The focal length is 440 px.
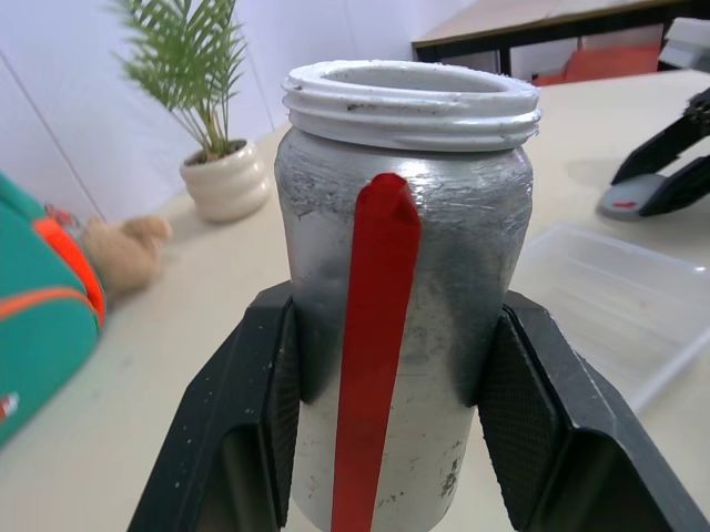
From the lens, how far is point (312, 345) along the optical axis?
0.261 feet

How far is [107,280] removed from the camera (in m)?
0.412

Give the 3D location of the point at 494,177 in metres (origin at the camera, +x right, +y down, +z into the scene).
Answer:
(0.021, -0.013, 0.064)

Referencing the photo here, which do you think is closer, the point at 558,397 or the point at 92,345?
the point at 558,397

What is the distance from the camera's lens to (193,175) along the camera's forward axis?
0.523 m

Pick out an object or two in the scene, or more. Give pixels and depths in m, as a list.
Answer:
- jar [404,222]: 0.060 m

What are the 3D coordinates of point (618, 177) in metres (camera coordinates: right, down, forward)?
(0.240, -0.080, 0.394)

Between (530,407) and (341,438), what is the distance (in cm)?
3.5

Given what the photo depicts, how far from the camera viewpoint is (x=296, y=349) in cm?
8.4

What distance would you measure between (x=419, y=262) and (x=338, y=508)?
6.1cm

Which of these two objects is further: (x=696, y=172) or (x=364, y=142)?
(x=696, y=172)

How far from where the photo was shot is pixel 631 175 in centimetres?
38.8

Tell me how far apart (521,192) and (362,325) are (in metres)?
0.032

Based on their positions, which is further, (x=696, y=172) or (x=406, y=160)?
(x=696, y=172)

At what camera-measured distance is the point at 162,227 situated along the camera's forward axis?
17.41 inches

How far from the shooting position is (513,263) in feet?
0.240

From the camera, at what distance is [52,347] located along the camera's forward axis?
32.5 centimetres

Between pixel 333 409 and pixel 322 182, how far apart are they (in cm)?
4.4
